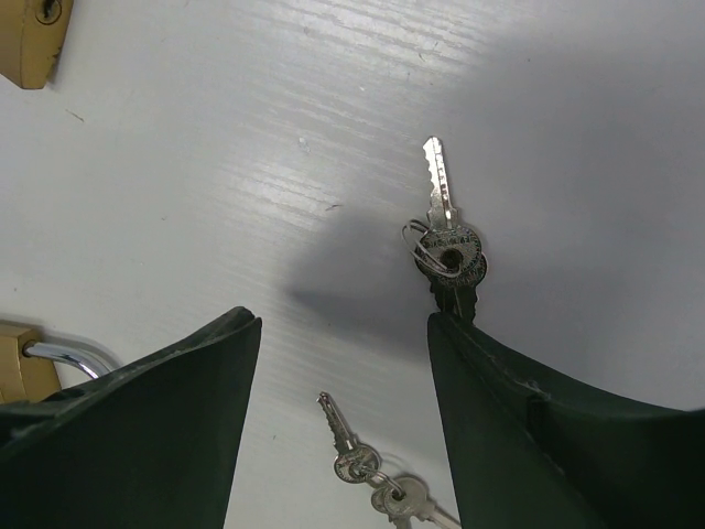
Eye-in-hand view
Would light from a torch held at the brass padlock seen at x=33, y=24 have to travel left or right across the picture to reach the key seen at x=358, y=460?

Right.

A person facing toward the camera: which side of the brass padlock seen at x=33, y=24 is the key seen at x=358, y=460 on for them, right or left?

Left.

